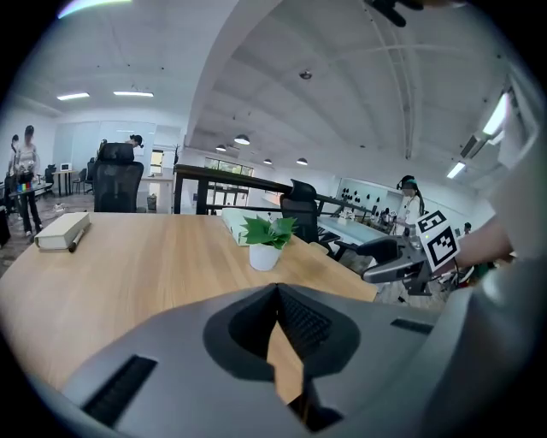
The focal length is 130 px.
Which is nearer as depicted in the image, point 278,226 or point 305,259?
point 278,226

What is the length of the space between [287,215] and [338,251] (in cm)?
61.7

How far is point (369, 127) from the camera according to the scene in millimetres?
2931

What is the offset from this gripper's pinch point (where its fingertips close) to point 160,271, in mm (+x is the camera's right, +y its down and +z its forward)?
(-289, 74, 137)

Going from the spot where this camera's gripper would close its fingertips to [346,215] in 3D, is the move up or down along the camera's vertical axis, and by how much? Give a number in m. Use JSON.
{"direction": "up", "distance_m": 0.114}

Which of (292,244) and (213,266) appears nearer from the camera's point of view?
(213,266)

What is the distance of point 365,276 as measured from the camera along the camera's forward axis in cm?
18.8

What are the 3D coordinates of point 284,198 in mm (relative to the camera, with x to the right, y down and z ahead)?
(83, -166, 977)

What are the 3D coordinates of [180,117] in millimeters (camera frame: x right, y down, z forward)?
(-3225, -3590, 3184)

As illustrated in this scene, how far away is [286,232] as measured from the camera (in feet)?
1.139

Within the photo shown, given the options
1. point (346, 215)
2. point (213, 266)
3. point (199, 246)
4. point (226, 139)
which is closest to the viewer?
point (213, 266)

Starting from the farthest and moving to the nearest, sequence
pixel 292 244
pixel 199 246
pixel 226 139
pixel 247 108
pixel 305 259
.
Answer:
pixel 226 139 → pixel 247 108 → pixel 292 244 → pixel 305 259 → pixel 199 246

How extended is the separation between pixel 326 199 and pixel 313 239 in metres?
0.713

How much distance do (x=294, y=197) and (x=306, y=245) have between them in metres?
0.507

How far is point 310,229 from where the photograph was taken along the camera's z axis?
1141 mm

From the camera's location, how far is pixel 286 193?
101.0 cm

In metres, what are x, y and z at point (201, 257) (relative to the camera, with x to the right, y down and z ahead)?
(-0.217, 0.113, 0.351)

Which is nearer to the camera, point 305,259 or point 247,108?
point 305,259

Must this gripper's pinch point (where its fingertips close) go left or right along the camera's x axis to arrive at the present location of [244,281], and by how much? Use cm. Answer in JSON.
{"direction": "left", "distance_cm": 8.2}

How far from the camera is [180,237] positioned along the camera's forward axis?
41.8 cm

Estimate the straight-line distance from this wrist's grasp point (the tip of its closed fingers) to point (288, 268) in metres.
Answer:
0.323

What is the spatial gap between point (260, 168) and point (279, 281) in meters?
8.006

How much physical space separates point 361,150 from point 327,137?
154.3cm

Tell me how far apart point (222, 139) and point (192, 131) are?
3.162 metres

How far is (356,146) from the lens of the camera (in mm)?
4535

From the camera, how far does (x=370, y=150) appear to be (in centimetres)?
422.8

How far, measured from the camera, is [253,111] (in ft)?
12.352
